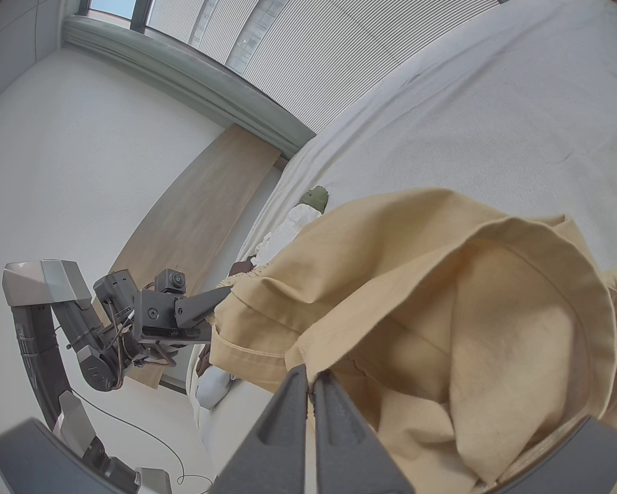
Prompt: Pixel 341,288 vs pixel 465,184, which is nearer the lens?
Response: The nearer one is pixel 341,288.

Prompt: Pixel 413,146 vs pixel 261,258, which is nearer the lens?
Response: The nearer one is pixel 413,146.

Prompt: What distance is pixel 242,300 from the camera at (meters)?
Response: The depth is 0.129 meters.

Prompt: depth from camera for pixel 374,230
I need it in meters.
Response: It's roughly 0.125 meters from the lens.

